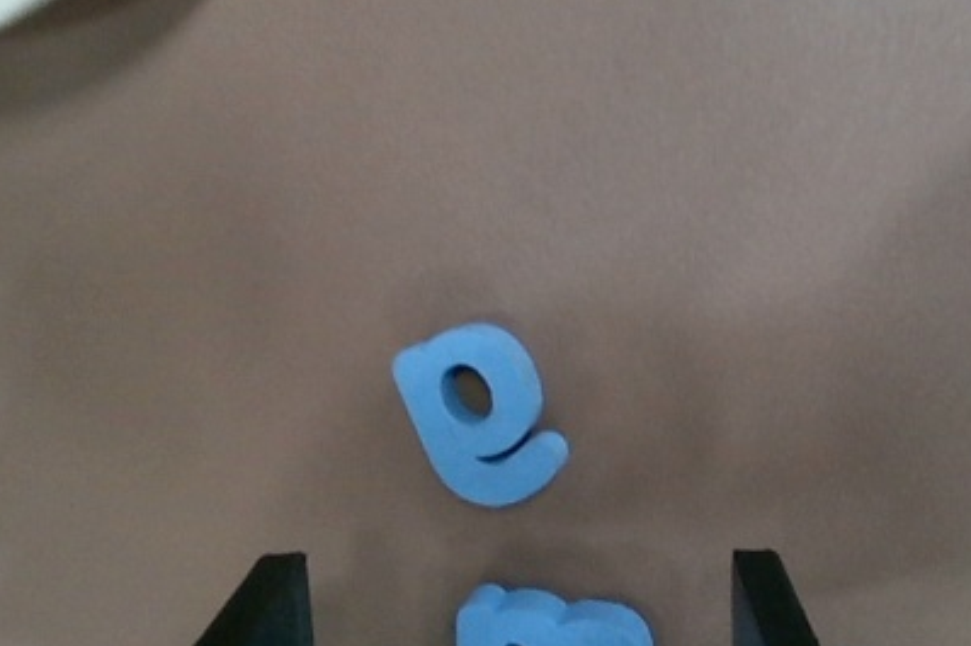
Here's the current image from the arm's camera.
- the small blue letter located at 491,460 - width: 2.4 cm
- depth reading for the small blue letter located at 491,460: 17.1 cm
